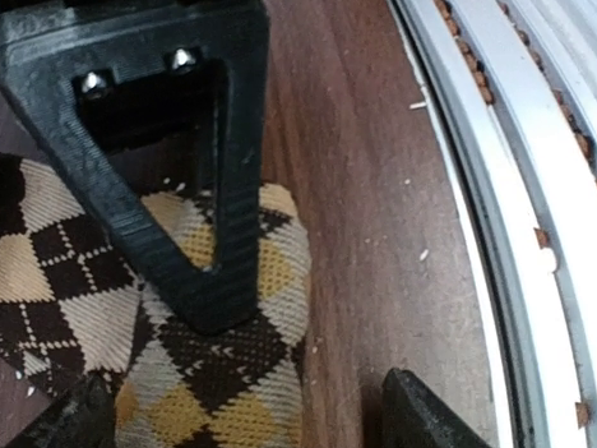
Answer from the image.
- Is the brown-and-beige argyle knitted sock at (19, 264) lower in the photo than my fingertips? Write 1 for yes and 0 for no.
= 0
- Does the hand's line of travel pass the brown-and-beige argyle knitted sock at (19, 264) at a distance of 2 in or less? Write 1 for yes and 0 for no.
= 0
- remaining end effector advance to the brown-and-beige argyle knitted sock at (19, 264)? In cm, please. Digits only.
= 5.5
